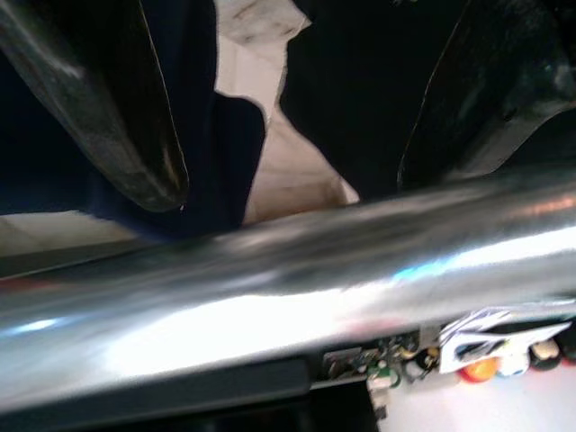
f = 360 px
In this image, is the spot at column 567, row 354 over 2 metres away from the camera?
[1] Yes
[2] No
2
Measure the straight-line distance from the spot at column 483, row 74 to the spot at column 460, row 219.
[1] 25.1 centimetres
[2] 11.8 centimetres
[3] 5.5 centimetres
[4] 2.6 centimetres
4
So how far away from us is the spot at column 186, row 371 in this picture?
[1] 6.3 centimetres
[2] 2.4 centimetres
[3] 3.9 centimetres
1
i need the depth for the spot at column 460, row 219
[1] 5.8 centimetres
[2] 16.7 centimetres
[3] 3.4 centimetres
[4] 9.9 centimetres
1
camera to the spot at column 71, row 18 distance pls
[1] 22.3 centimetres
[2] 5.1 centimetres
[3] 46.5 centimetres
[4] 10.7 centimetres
2
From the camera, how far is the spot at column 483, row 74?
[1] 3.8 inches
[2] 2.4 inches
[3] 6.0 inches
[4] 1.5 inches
2
